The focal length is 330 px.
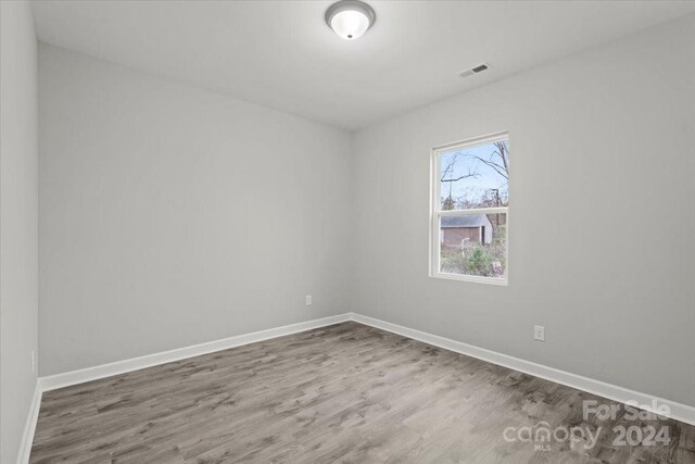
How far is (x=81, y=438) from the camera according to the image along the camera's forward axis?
2016 millimetres

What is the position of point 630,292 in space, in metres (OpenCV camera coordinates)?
(2.10, 0.45, 2.47)

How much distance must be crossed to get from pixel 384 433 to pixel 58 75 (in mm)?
3659

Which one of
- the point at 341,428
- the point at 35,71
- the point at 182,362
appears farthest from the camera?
the point at 182,362

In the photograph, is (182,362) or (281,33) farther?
(182,362)

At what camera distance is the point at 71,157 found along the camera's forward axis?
9.01 ft

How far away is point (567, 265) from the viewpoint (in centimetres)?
278

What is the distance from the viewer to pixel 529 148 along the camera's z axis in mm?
3025

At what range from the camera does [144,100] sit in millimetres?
3113

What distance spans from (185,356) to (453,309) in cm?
280

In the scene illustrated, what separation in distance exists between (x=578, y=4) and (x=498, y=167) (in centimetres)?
144

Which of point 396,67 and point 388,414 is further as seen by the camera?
point 396,67

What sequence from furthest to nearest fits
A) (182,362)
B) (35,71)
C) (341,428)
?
1. (182,362)
2. (35,71)
3. (341,428)

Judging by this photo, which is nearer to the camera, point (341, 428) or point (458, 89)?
point (341, 428)

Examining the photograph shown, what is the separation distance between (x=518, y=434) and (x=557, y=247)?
1.55 m

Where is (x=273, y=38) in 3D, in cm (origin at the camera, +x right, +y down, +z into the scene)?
(-58, -152, 262)

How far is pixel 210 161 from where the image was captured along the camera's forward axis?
3512mm

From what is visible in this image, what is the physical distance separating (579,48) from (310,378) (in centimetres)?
351

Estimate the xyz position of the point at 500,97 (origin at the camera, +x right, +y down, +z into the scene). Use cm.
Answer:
(147, -130, 322)

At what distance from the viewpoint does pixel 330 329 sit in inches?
170

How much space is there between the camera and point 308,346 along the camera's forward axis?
3693 millimetres

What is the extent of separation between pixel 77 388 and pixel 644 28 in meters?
5.09

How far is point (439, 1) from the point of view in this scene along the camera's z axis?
7.23 feet
